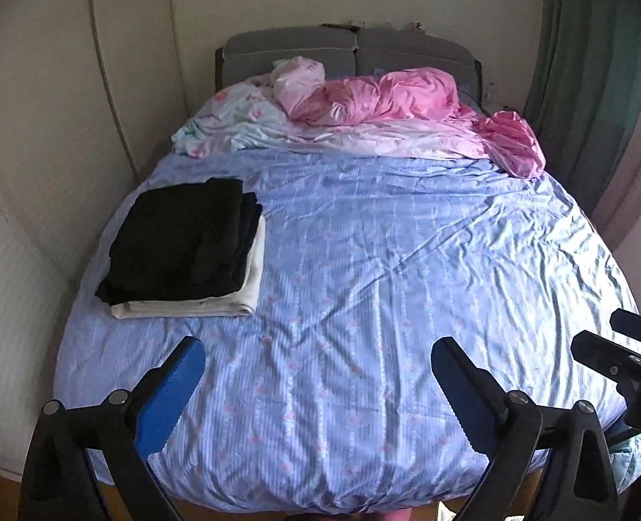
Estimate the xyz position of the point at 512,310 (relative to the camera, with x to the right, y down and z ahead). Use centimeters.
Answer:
(41.6, 10.9, 49.9)

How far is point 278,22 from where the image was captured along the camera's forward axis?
1424 mm

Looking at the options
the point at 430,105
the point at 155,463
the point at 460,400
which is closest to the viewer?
the point at 460,400

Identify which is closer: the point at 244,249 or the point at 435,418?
the point at 435,418

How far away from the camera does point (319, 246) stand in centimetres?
60.6

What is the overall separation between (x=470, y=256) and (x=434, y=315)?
19.5 centimetres

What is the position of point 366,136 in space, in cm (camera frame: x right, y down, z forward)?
(14.5, -38.8, 81.4)

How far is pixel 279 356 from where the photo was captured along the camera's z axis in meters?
0.455

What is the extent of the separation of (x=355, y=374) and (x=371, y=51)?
1889 mm

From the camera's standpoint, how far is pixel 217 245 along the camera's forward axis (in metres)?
0.469

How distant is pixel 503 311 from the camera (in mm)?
500

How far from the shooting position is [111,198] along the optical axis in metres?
1.262

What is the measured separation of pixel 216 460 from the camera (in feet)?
1.137

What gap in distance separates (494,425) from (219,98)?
134.1 cm

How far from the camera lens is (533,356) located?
43.0cm

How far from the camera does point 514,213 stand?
0.695 m

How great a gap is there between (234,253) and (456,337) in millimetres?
435

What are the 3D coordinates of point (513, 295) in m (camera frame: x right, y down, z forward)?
(0.437, 0.079, 0.523)

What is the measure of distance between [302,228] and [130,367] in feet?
1.600

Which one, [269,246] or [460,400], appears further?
[269,246]

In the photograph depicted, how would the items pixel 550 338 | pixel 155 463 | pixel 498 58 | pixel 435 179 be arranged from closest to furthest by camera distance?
1. pixel 155 463
2. pixel 550 338
3. pixel 435 179
4. pixel 498 58

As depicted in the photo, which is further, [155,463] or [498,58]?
[498,58]

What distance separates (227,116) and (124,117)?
0.858m
